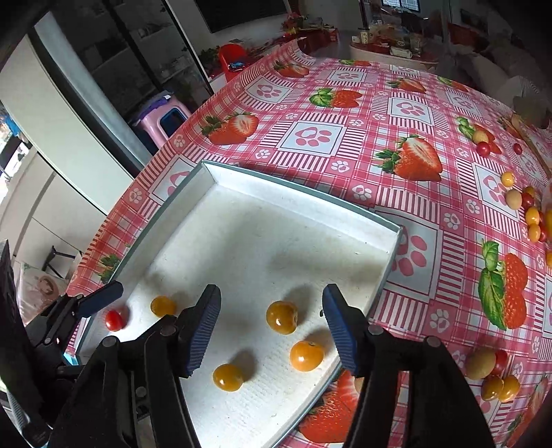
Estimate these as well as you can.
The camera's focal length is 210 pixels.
the orange fruit span across: 0.022m.
viewer distance to the orange fruit: 0.135m.
